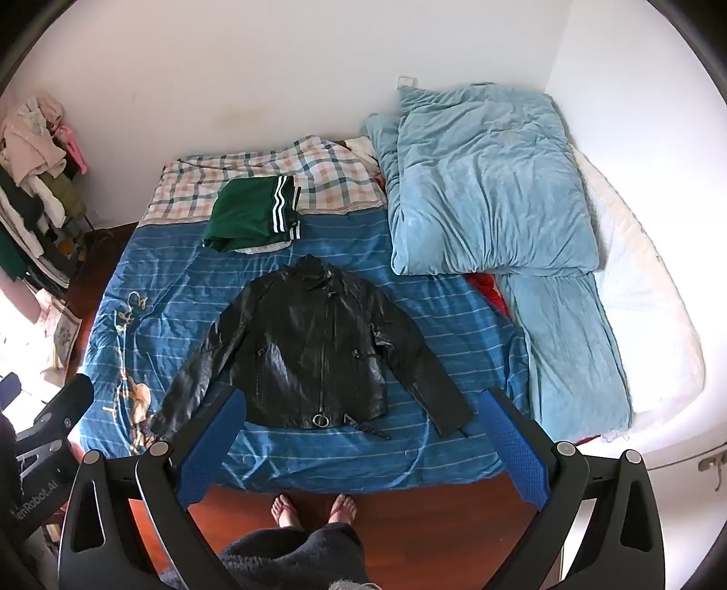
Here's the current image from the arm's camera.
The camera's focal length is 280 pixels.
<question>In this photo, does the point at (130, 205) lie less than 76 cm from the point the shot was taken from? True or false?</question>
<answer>False</answer>
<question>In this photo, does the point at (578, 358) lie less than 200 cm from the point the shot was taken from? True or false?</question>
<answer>True</answer>
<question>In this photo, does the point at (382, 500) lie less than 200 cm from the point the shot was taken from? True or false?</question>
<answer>True</answer>
